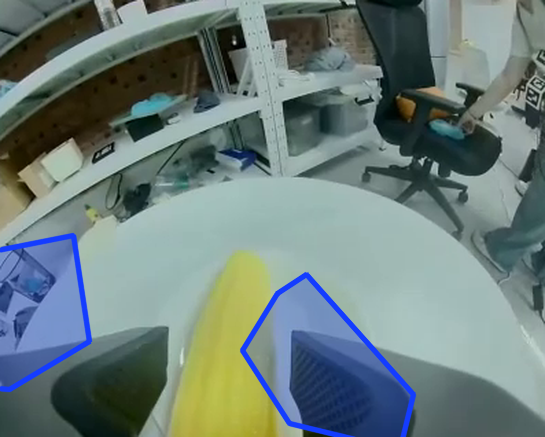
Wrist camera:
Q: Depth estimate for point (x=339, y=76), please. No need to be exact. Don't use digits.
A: Ninety-nine centimetres.
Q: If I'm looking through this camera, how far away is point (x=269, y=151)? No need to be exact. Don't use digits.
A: One hundred one centimetres.
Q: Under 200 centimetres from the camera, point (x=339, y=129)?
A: Yes.
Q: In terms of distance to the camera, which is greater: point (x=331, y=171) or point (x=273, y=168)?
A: Point (x=331, y=171).
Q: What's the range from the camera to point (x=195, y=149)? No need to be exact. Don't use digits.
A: One hundred twenty-nine centimetres.
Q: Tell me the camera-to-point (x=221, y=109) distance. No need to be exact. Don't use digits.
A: Eighty centimetres.
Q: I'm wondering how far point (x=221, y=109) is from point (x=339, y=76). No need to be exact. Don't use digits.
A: Sixty-seven centimetres.
